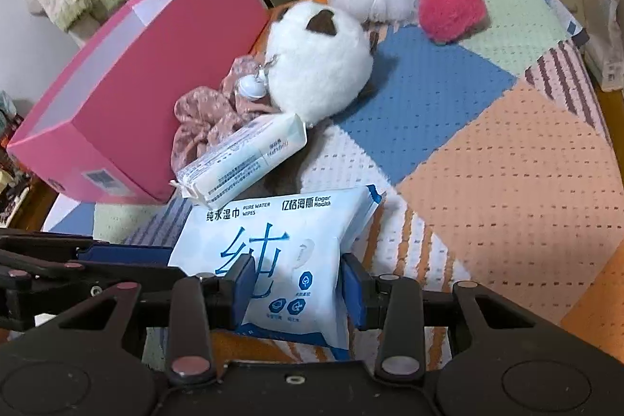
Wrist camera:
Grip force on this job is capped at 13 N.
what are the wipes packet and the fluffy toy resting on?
They are both on a colorful patchwork-patterned cloth.
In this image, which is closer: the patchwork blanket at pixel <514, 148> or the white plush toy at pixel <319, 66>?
patchwork blanket
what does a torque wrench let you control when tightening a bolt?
The torque applied to it
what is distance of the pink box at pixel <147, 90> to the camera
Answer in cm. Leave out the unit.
26.4
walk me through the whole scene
A black two-finger gripper reaches in from the bottom with its jaws around a white and blue packet. Behind the packet are a smaller white pack, a pinkish scrunchie, a fluffy white toy and an open pink box. Everything sits on a patterned fabric with blue, orange, green and white patches.
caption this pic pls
A black gripper closes around a packet of wipes on a patchwork cloth, with a pink box and fluffy items nearby.
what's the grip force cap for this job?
The grip force is capped at 13 N.
